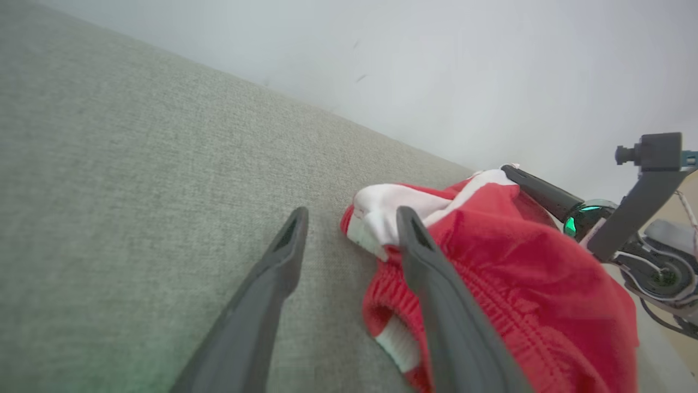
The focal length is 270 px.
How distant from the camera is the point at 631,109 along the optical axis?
1.872ft

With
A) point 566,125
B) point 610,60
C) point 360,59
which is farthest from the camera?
point 566,125

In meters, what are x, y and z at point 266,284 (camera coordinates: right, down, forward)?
(-0.022, 0.026, 0.073)

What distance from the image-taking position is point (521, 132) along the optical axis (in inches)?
22.12

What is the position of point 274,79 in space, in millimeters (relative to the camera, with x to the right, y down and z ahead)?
(-99, -149, 364)

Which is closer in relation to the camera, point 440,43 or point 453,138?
point 440,43

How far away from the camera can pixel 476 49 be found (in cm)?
39.0

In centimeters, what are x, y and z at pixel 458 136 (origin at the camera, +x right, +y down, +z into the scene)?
(22.5, -10.4, 53.4)

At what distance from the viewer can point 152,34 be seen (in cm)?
29.0

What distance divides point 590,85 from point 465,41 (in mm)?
326

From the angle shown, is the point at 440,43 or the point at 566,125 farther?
the point at 566,125

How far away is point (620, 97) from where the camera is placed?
1.752ft

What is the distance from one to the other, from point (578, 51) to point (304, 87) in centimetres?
45.8

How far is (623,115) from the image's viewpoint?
582 mm

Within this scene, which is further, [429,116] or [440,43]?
[429,116]

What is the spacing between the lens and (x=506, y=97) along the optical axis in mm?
476

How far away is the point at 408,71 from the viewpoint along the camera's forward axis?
15.64 inches

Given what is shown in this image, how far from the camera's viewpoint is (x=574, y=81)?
478mm

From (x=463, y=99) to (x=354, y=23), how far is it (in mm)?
240

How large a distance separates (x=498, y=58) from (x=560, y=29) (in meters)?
0.100

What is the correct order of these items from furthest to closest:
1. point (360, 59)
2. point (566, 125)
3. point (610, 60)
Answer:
1. point (566, 125)
2. point (610, 60)
3. point (360, 59)

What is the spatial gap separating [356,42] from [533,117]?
1.357ft

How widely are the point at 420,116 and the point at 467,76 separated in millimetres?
95
